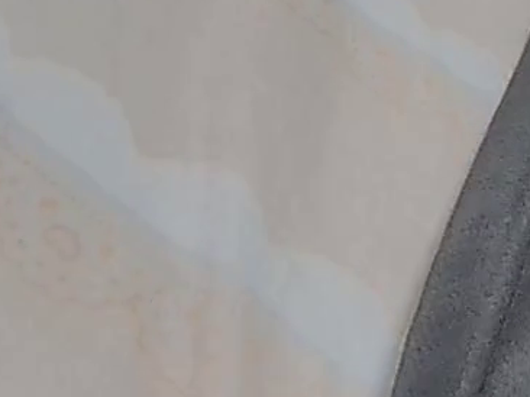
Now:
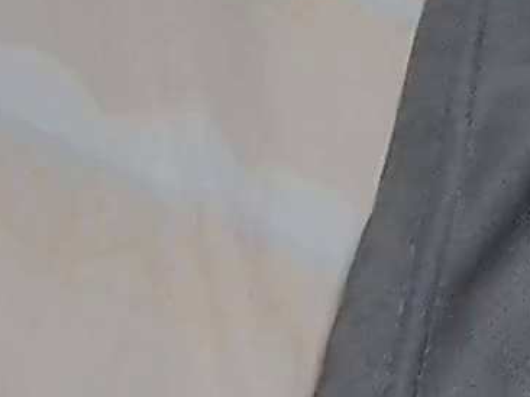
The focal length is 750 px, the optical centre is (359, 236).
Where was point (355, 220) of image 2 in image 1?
[383, 325]
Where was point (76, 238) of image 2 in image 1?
[69, 278]
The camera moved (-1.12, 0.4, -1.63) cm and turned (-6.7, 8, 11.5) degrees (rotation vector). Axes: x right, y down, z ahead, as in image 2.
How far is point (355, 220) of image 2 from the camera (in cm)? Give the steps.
Match in image 1: (383, 325)
Lens distortion: small
With the camera's turn undone = (383, 325) rotated by (6.7, -8, -11.5) degrees = (287, 241)
Shift in x = 287 − 355 = -68 px
Pixels from centre = 287 − 359 = -72 px
Depth = (focal length × move right − pixels from centre × move ahead) / shift = (750 × (-1.12) − (-72) × (-1.63)) / (-68) = (-840 − 117.36) / (-68) = -957.36 / (-68) = 14.1 cm
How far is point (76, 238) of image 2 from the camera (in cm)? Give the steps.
Match in image 1: (69, 278)
Lens distortion: too large to triangulate
Estimated depth ≈ 12.0 cm
